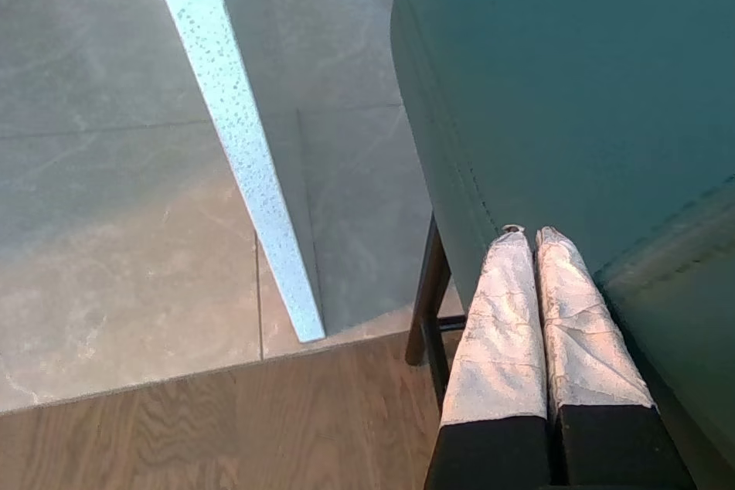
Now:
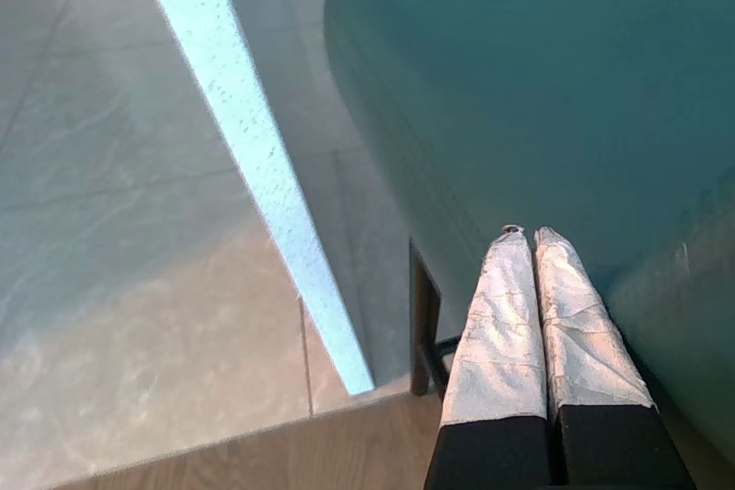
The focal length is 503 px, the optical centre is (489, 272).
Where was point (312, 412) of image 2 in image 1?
[262, 356]
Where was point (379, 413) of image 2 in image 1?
[328, 359]
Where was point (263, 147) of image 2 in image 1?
[228, 78]
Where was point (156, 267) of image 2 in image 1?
[109, 211]
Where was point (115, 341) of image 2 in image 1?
[64, 280]
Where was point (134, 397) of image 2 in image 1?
[82, 334]
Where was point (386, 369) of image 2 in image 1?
[338, 319]
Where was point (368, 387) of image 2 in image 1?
[319, 335]
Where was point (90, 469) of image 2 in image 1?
[33, 400]
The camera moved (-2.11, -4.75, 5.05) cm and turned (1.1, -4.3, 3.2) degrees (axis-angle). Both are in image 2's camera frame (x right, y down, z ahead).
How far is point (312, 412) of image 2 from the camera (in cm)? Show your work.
Same point in image 1: (262, 356)
Lens distortion: small
Corrected for the turn = (262, 356) rotated by (-1.1, 4.3, -3.2) degrees = (310, 374)
Parallax in y = 374 - 412 = -38 px
Pixels from centre = 374 - 272 = 102 px
Depth = (focal length * move down - pixels from centre * move ahead) / parallax = (503 * (-4.75) - 102 * 5.05) / (-38) = (-2389.25 - 515.1) / (-38) = -2904.35 / (-38) = 76.4 cm
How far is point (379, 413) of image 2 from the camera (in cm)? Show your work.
Same point in image 1: (328, 359)
Lens distortion: small
Corrected for the turn = (328, 359) rotated by (-1.1, 4.3, -3.2) degrees = (373, 375)
Parallax in y = 375 - 413 = -38 px
Pixels from centre = 375 - 272 = 103 px
Depth = (focal length * move down - pixels from centre * move ahead) / parallax = (503 * (-4.75) - 103 * 5.05) / (-38) = (-2389.25 - 520.15) / (-38) = -2909.4 / (-38) = 76.6 cm
